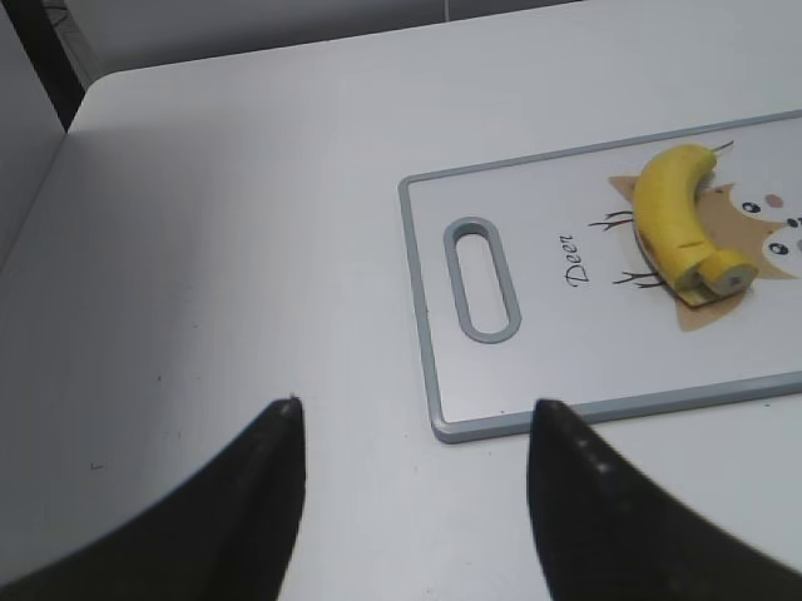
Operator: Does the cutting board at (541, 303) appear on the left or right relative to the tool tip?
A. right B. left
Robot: A
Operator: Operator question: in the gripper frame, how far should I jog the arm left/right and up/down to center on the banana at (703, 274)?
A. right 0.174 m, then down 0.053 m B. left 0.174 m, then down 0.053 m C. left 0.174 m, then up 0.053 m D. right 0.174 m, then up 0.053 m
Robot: A
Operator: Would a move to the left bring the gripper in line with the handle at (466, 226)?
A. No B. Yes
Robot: A
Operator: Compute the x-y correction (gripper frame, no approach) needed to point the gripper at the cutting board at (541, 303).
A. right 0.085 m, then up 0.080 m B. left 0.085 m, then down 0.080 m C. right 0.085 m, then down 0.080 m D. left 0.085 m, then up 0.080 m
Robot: C
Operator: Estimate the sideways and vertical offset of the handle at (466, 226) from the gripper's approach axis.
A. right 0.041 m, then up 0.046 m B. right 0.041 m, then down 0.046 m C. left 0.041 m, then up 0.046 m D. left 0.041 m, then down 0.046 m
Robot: B
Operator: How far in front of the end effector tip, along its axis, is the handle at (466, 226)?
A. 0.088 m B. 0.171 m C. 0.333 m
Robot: C
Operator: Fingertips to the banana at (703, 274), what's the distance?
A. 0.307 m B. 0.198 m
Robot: A
